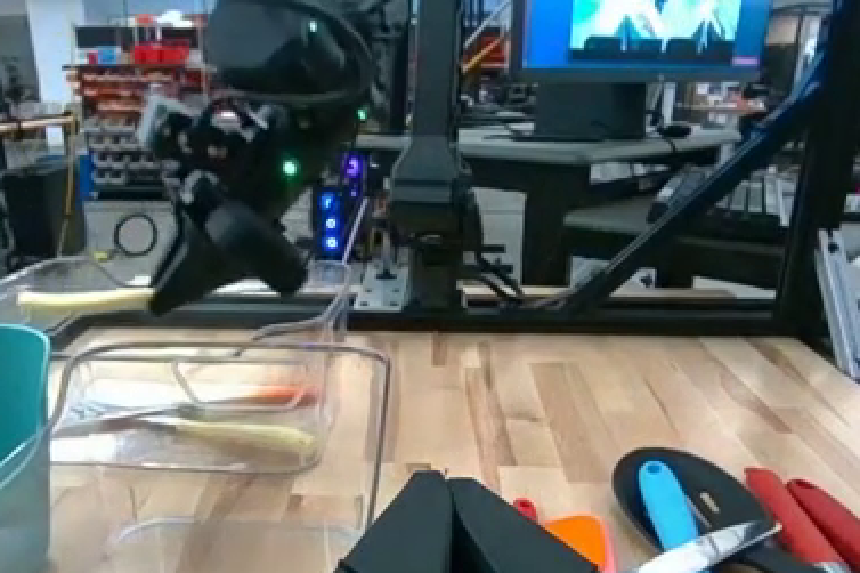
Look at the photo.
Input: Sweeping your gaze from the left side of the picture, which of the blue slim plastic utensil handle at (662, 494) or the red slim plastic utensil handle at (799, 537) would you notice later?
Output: the red slim plastic utensil handle
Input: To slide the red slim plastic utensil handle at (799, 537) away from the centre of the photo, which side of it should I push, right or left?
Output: left
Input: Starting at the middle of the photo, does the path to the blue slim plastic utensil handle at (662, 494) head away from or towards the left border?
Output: away from
